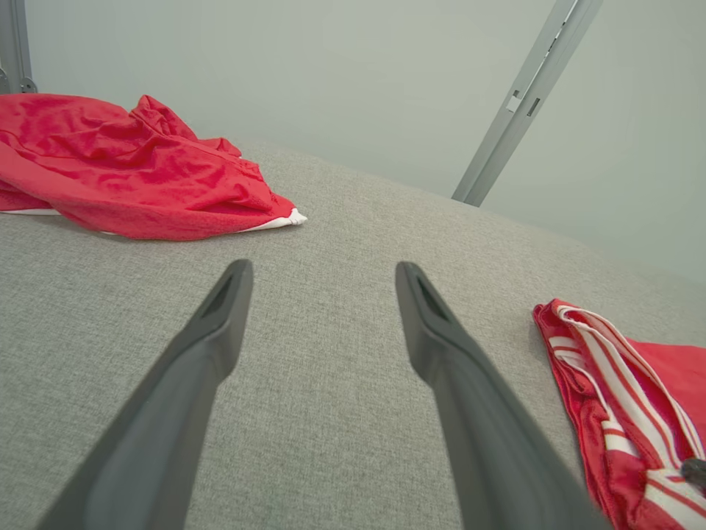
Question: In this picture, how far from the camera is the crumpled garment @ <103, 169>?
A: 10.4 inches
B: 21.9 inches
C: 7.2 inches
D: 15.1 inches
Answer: A

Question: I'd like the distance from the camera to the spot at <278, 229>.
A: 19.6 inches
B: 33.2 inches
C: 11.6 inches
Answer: C

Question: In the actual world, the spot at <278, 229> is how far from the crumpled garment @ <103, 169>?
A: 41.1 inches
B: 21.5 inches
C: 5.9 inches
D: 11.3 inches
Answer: C

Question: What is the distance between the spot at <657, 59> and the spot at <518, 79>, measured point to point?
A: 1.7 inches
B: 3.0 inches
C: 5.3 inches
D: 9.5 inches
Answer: D

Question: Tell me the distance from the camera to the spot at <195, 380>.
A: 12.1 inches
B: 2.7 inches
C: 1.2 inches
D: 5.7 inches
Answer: B

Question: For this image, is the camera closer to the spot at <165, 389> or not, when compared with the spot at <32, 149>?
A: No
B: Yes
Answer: B

